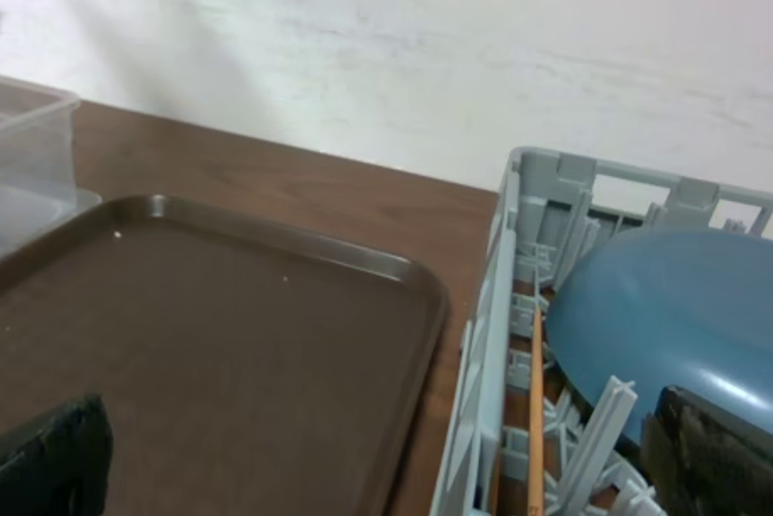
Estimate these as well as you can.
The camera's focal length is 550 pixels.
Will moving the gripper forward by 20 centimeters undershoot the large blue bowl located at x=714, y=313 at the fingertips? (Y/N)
N.
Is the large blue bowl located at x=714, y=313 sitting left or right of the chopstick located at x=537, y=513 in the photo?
right
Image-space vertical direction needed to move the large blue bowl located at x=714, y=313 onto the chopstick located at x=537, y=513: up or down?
down
